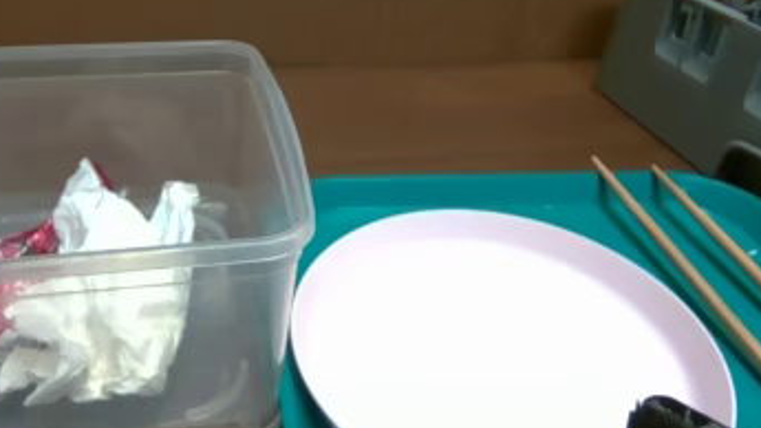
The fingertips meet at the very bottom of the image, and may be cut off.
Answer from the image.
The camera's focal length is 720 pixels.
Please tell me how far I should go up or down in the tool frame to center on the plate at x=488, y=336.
0.144 metres down
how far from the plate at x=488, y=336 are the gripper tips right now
About 0.260 metres
